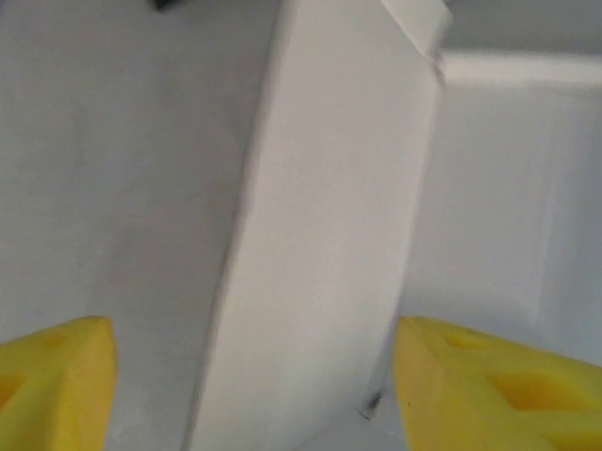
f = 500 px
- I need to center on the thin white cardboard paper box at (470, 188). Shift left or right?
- Right.
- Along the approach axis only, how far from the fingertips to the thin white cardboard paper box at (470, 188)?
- Around 17.8 centimetres.
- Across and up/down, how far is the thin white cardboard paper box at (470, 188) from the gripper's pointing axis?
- Right: 12.5 centimetres, then down: 6.9 centimetres.
